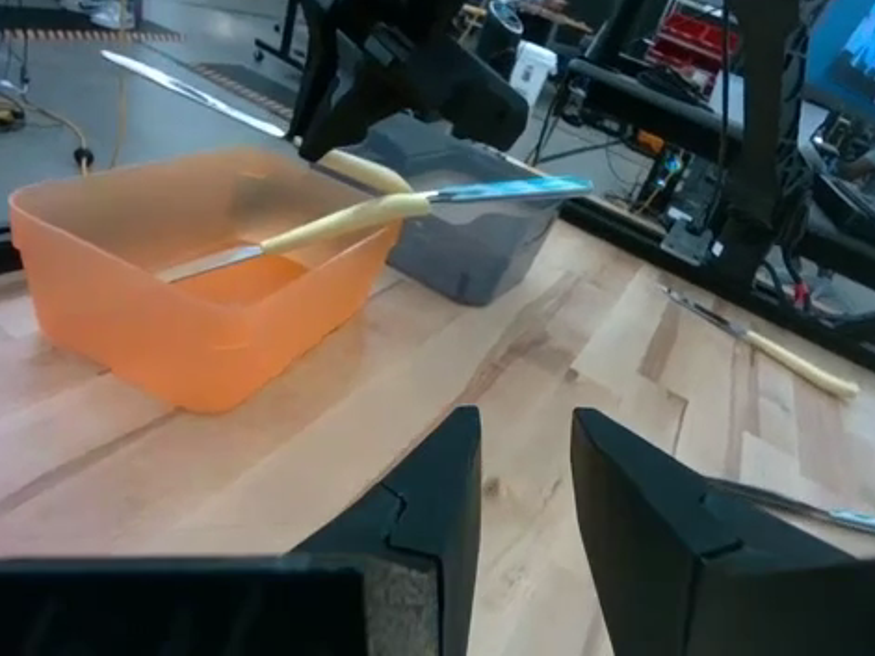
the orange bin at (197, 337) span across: 19.0 cm
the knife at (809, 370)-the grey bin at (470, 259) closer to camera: the grey bin
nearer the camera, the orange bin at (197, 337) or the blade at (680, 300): the orange bin
